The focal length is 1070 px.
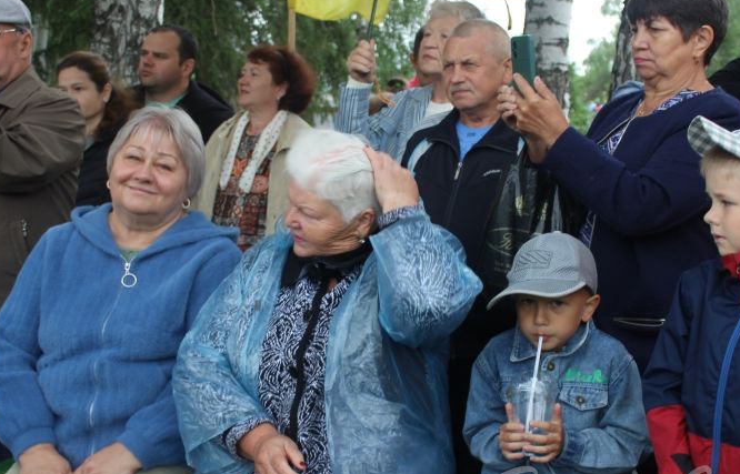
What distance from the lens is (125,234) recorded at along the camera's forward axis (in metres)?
3.68

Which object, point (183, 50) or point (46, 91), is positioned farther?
point (183, 50)

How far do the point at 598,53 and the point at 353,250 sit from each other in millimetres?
51002

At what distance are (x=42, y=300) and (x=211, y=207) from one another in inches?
85.4

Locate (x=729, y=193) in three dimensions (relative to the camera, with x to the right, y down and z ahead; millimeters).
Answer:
(970, -117, 2864)

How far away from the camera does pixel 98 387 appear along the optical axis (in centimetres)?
345

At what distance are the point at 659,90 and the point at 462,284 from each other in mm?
1046

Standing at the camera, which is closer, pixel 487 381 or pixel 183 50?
pixel 487 381

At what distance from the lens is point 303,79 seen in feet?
19.6

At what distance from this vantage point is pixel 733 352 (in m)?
2.82

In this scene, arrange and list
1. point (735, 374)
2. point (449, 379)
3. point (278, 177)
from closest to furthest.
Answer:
point (735, 374) < point (449, 379) < point (278, 177)

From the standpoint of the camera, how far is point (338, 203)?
10.5 ft

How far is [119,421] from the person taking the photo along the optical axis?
3.44 m

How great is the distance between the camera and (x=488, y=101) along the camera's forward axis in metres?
3.99

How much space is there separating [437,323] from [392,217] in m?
0.34

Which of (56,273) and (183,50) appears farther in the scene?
(183,50)

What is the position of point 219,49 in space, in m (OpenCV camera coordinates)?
(-1.72, -2.14, 12.35)

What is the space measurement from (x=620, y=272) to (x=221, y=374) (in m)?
1.33

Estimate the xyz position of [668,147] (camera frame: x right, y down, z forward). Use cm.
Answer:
(95, -29, 338)

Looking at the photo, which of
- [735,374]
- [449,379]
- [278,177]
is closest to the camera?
[735,374]

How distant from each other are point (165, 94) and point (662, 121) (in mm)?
3536

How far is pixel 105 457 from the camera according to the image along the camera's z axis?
3.35 meters

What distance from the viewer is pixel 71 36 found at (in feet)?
38.0
